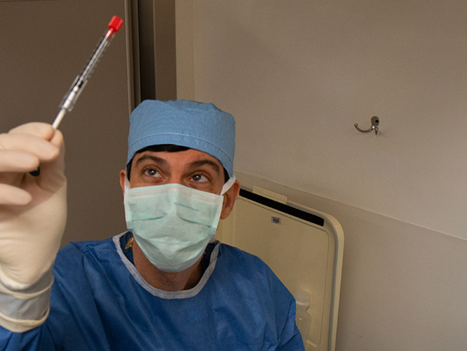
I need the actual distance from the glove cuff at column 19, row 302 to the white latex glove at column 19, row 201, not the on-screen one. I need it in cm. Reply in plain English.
The straight-line distance between the glove cuff at column 19, row 302 and the white latex glove at column 19, row 201 is 14.7 centimeters.

